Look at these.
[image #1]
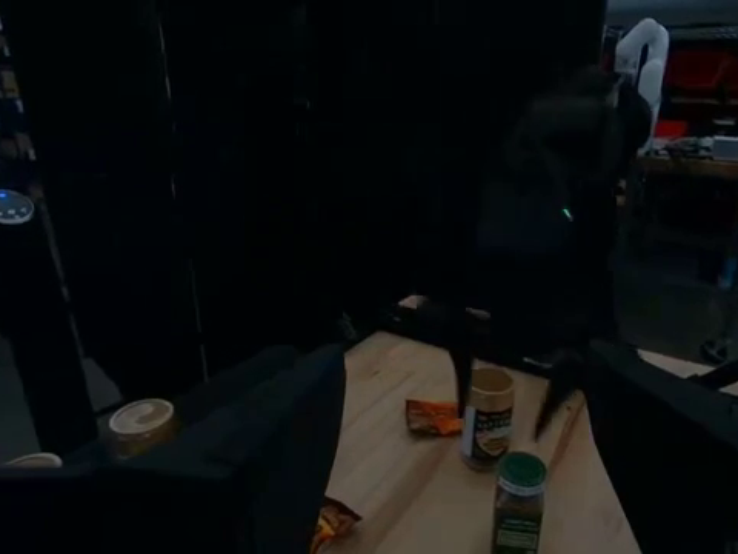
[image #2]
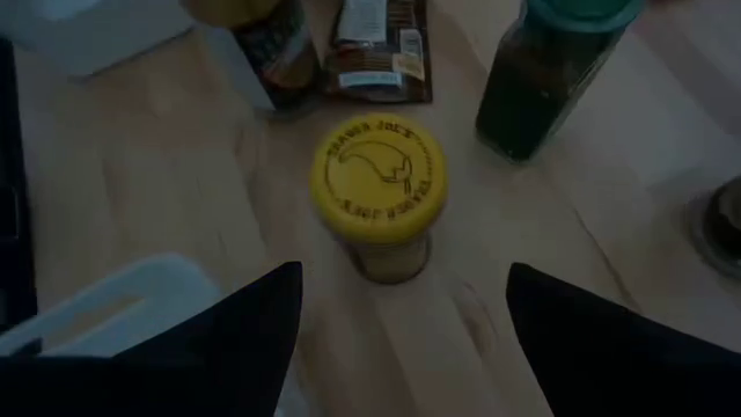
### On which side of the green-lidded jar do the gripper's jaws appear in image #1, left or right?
left

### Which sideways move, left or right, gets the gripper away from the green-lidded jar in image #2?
left

